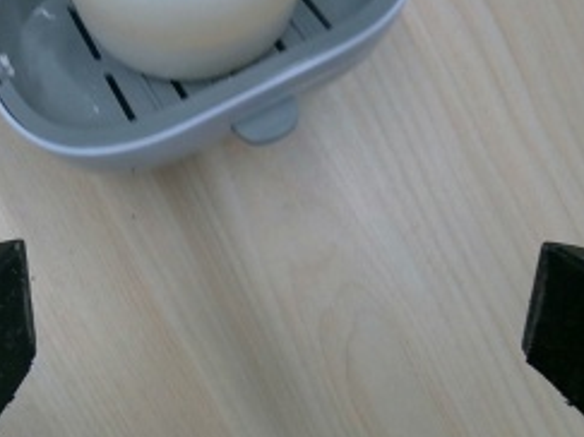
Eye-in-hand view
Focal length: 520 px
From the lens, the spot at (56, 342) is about 182 millimetres away.
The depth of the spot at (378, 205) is 215 millimetres.
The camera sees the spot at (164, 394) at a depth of 193 millimetres.
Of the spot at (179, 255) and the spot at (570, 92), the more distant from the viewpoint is the spot at (570, 92).
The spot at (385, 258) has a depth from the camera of 216 millimetres.
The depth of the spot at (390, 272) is 217 millimetres.
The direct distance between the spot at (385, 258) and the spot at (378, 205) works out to 21 millimetres.
